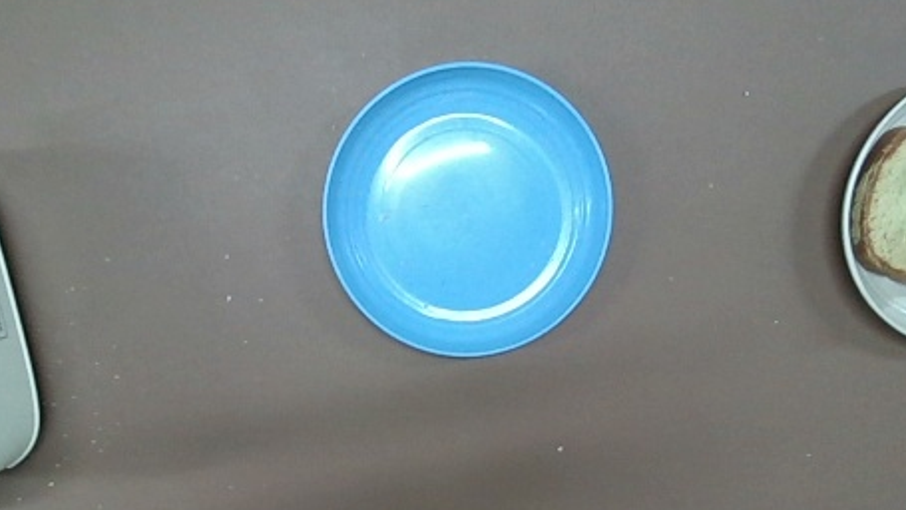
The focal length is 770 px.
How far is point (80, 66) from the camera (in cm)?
53.1
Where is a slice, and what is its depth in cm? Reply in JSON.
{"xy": [905, 196], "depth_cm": 53.4}
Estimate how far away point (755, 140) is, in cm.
54.8
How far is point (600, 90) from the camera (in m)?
0.54
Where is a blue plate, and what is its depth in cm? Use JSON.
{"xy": [466, 196], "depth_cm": 54.2}
